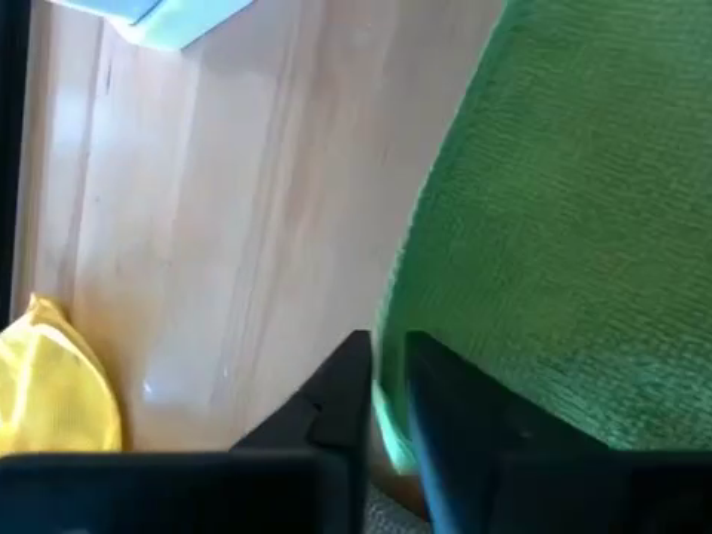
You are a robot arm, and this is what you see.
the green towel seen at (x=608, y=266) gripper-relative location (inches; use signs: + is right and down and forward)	[+1.7, -0.9, -0.1]
